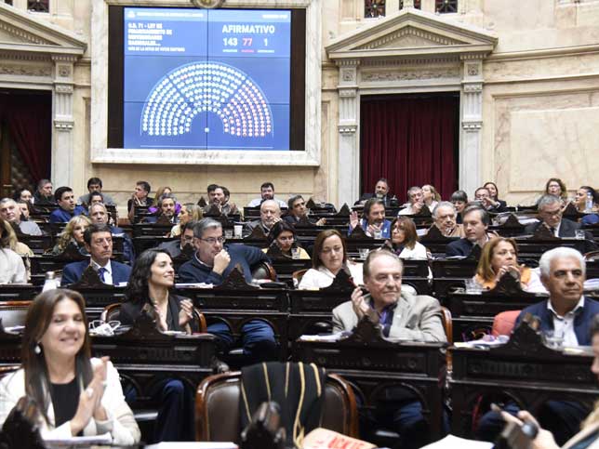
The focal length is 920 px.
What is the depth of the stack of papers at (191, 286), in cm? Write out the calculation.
Opposite edges: (174, 285), (214, 285)
Actual size ≈ 25.1 cm
Size in pixels = 214 - 174 = 40 px
Distance from the camera = focal length · actual size / size in pixels = 920 · 25.1 / 40 = 577.3 cm
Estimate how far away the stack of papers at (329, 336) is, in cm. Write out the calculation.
Opposite edges: (299, 339), (351, 334)
Actual size ≈ 24.2 cm
Size in pixels = √((351 - 299)² + (339 - 334)²) = 52 px
Distance from the camera = focal length · actual size / size in pixels = 920 · 24.2 / 52 = 428.2 cm
